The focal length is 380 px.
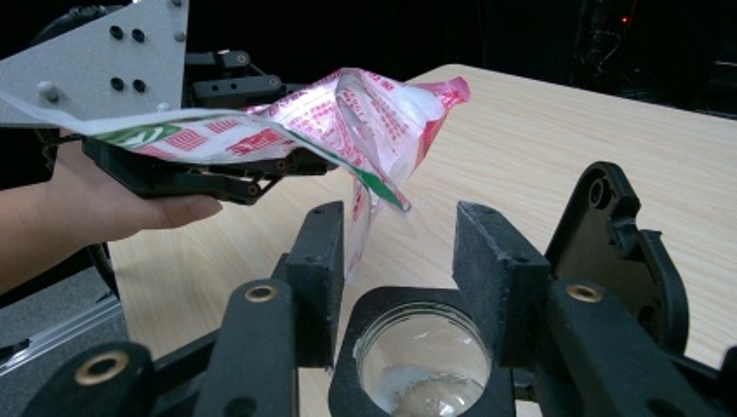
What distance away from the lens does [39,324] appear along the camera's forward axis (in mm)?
1208

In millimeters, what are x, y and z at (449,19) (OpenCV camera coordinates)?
(312, -722, 1441)

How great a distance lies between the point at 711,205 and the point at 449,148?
0.245 metres

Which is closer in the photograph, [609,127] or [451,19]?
[609,127]

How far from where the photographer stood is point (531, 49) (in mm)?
1425

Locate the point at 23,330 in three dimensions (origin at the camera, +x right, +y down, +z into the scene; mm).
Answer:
(-1095, 391, 1194)

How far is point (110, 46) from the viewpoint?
0.137 m

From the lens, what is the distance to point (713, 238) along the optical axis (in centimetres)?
28.6

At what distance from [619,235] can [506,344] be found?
5.5 centimetres

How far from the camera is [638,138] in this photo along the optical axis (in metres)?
0.407

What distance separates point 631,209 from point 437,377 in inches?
6.64

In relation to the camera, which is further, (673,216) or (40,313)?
(40,313)

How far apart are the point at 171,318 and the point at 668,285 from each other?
12.99 inches

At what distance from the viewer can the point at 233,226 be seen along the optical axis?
1.296 ft

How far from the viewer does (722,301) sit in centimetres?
24.6

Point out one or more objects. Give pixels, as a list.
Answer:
- small clear jar (421, 365)

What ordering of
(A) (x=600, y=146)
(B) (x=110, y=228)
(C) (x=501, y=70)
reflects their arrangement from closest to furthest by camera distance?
(B) (x=110, y=228), (A) (x=600, y=146), (C) (x=501, y=70)

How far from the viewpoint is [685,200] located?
32.2cm
